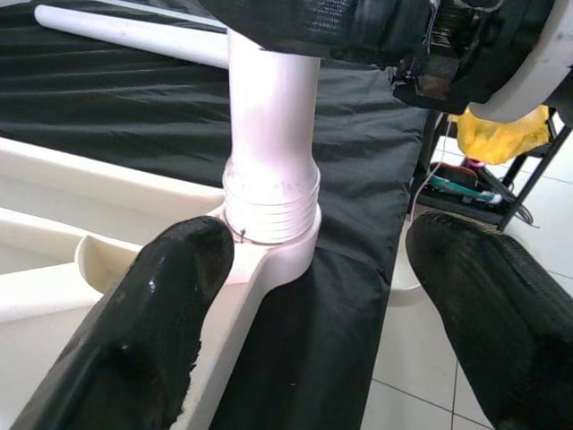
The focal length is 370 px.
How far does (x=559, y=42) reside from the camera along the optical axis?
0.091 m

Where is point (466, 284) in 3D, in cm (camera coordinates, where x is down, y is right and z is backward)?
(1.4, 3.7, -7.5)

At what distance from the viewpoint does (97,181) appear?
0.276 metres

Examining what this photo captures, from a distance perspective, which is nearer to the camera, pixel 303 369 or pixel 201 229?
pixel 201 229

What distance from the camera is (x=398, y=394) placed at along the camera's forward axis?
844 mm

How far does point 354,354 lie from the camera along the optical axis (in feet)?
0.746

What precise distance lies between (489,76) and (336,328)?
6.95 inches

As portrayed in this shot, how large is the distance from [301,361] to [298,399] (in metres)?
0.022

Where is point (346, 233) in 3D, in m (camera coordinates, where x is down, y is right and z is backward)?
(0.014, 0.047, -0.303)

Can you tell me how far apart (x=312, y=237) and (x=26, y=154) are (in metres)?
0.236

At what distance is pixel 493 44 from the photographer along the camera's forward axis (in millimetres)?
98

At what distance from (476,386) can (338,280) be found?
0.634ft

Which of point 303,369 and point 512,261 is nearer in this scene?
point 512,261

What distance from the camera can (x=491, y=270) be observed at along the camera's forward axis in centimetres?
7.0

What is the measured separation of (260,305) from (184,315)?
18.1 cm

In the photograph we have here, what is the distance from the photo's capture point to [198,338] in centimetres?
7.7

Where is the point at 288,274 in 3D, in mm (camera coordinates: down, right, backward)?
(38, -1, -240)

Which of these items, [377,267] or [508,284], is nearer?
[508,284]

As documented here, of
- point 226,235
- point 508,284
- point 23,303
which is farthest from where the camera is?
point 23,303

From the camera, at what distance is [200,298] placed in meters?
0.078

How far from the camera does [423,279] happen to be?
0.093 meters

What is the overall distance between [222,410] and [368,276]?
13.6 cm

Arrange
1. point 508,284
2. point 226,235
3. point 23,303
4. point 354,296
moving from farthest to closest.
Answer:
point 354,296, point 23,303, point 226,235, point 508,284
